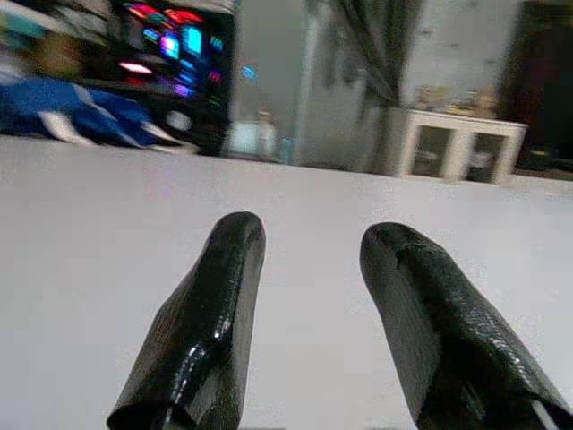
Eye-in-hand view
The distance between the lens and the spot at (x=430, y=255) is 8 cm.
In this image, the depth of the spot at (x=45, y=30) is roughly 110 cm.
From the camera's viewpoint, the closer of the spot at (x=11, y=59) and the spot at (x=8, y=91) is the spot at (x=8, y=91).
